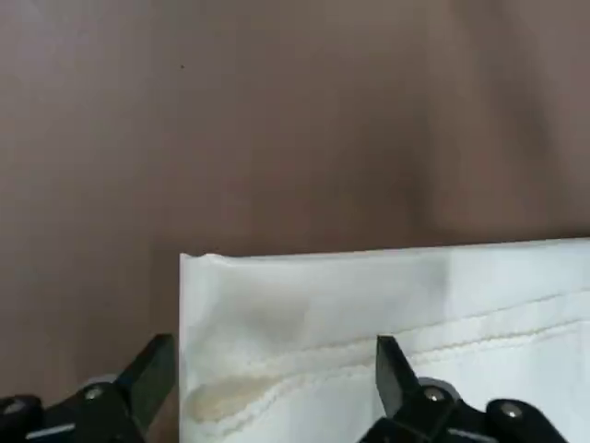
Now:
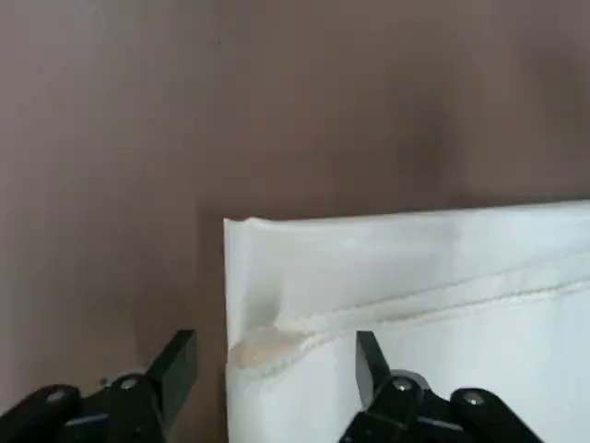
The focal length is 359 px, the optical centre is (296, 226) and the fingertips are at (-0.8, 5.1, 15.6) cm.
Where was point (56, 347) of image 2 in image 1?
out of view
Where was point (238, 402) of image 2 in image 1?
out of view
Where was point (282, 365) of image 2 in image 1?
[247, 415]
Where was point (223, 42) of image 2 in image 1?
[187, 68]
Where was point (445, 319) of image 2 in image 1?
[424, 362]
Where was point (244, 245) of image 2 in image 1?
[201, 281]
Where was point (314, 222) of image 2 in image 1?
[282, 260]
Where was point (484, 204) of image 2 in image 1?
[457, 241]
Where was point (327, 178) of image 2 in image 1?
[294, 213]
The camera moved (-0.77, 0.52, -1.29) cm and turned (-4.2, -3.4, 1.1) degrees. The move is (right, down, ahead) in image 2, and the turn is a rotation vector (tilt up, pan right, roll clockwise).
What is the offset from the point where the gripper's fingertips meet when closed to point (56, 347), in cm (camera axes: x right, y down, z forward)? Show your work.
In image 1: out of view, so can't triangulate
Depth ≈ 16.7 cm
Right of the camera ≈ -11.3 cm
Down from the camera ≈ 5.7 cm
From the fingertips = (right, down, depth) - fingertips = (-11.3, 5.7, 16.7) - (-0.8, 5.1, 15.6) = (-10.5, 0.6, 1.1) cm
Would closing now pinch that exact spot? no
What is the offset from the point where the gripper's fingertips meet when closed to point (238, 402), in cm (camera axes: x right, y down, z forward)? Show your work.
In image 1: out of view, so can't triangulate
Depth ≈ 18.2 cm
Right of the camera = (x - centre x) × depth / focal length = (238 - 296) × 18.2 / 359 = -2.9 cm
Down from the camera = (y - centre y) × depth / focal length = (402 - 226) × 18.2 / 359 = 8.9 cm
From the fingertips = (right, down, depth) - fingertips = (-2.9, 8.9, 18.2) - (-0.8, 5.1, 15.6) = (-2.1, 3.8, 2.6) cm
Would closing now pinch that exact spot? no
